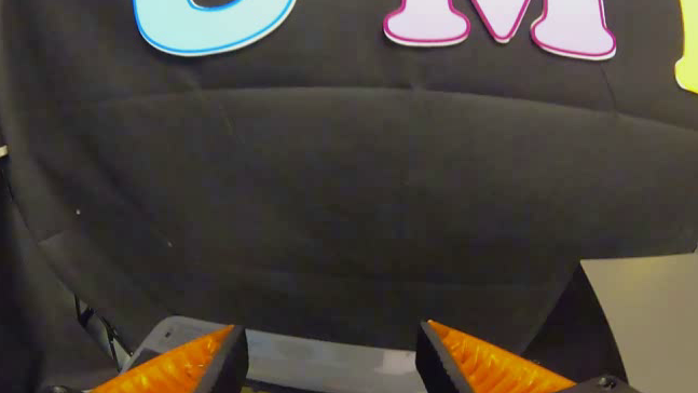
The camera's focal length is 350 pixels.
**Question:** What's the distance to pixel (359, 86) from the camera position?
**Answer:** 46.0 centimeters.

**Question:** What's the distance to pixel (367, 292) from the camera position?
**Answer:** 64.2 centimeters.

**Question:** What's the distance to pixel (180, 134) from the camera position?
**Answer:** 52.6 centimeters.

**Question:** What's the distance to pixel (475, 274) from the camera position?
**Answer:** 59.1 centimeters.

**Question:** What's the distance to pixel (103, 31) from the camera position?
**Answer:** 43.8 centimeters.

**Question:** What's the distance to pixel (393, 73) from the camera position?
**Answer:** 44.6 centimeters.

